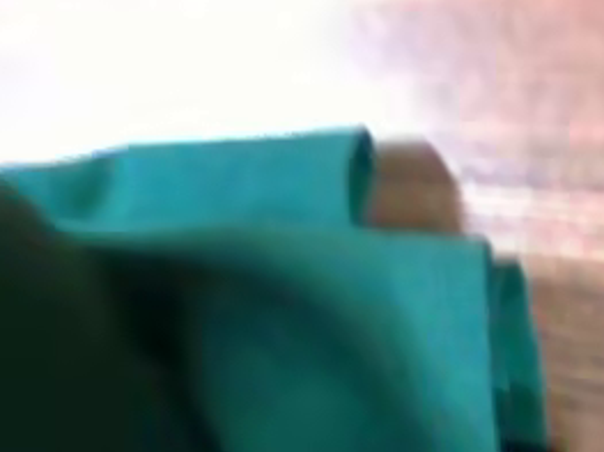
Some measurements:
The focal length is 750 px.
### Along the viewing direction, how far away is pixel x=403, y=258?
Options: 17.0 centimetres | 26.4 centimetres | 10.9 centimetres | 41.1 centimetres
17.0 centimetres

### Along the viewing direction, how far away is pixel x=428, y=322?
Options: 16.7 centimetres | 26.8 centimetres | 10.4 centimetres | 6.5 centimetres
16.7 centimetres

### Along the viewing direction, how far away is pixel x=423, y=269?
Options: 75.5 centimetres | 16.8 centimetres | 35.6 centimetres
16.8 centimetres

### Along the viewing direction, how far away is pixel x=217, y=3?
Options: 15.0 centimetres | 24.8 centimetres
24.8 centimetres

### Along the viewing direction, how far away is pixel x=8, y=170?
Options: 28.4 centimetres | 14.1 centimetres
28.4 centimetres

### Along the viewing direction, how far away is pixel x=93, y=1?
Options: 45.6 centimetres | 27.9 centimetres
27.9 centimetres

